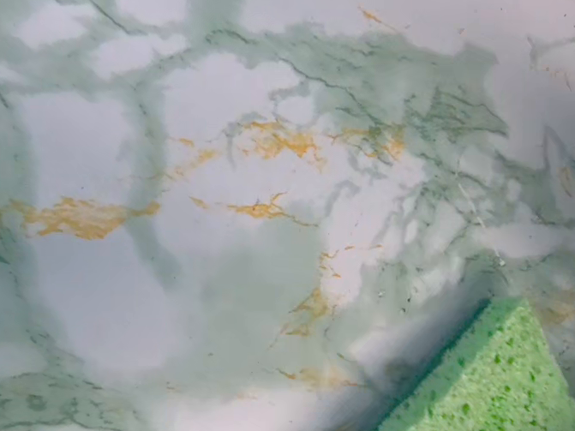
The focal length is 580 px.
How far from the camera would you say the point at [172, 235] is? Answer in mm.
174 mm

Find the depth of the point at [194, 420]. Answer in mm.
170 mm

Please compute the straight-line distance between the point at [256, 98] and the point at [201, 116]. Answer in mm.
20 mm

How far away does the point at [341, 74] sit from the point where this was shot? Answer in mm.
208 mm

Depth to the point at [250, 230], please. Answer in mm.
186 mm

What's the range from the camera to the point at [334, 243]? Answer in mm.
200 mm

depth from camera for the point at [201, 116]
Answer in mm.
183 mm

